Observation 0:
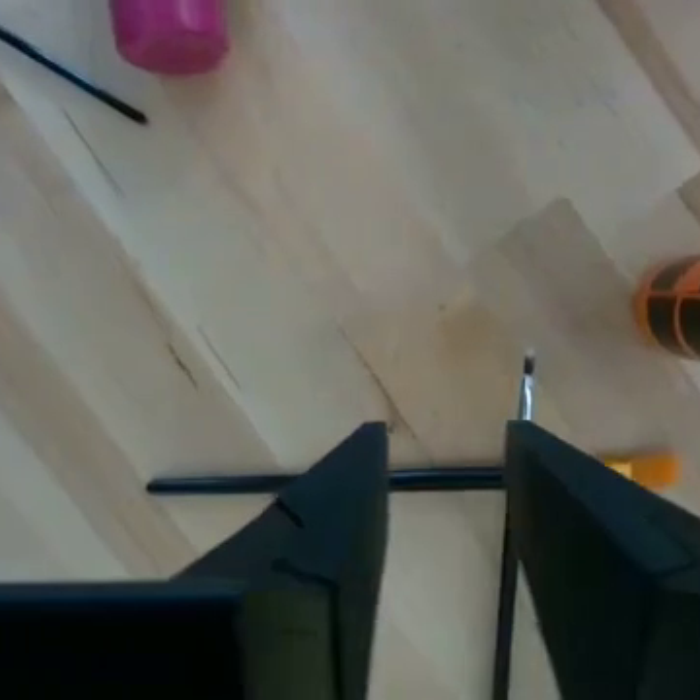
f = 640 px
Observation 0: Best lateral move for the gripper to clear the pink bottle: right.
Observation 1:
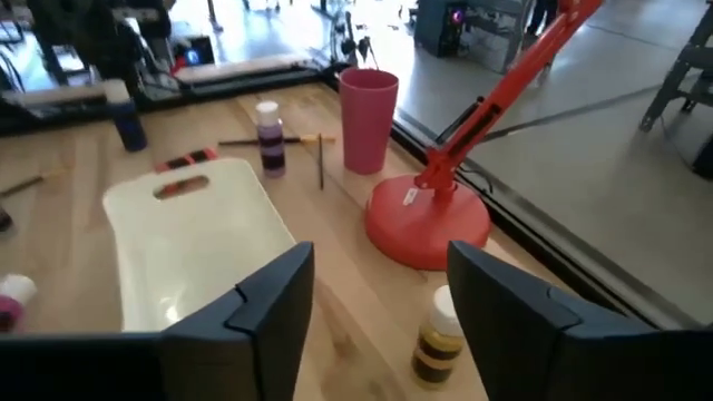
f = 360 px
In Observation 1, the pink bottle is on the left.
